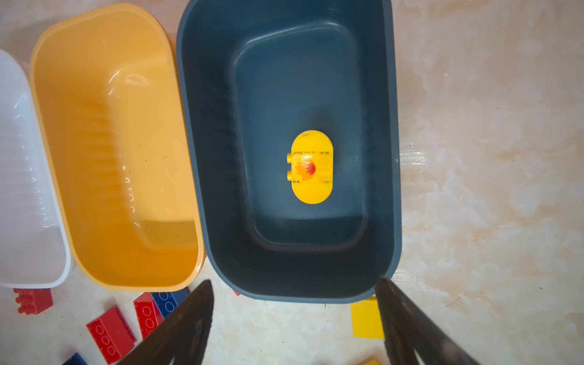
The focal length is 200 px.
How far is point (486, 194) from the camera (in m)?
0.193
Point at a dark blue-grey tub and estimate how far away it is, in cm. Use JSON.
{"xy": [286, 67], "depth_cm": 21.1}
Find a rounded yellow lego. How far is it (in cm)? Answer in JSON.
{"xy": [311, 156], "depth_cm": 18.5}
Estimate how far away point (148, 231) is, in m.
0.273
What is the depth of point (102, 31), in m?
0.191
